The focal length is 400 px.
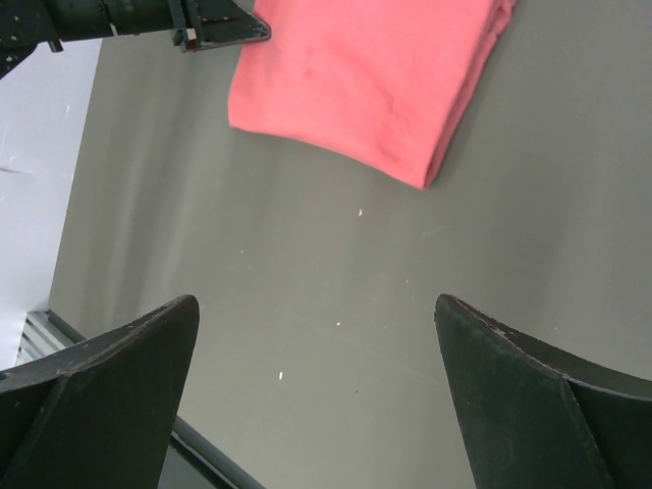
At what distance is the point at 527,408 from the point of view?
82 millimetres

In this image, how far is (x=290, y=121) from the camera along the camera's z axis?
1.356 feet

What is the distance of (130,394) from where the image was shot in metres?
0.095

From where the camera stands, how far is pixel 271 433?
0.423 metres

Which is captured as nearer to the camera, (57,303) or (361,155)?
(361,155)

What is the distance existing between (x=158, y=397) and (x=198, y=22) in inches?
16.52

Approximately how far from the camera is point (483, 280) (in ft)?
1.026

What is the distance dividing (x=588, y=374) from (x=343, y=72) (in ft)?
1.202

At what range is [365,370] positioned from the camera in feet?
1.201

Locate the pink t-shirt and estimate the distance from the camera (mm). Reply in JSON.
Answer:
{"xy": [367, 76], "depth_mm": 362}

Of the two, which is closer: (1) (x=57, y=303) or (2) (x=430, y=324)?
(2) (x=430, y=324)

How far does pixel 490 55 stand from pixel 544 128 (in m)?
0.080

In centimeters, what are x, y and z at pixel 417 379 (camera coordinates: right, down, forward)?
(8.5, 10.1, 33.8)

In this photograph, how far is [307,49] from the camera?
40.6 cm

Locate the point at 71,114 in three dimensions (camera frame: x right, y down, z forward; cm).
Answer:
(-47.0, -28.7, 73.3)

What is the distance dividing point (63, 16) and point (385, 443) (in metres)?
0.492

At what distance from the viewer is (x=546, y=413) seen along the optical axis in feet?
0.247

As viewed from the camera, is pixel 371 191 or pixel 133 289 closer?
pixel 371 191
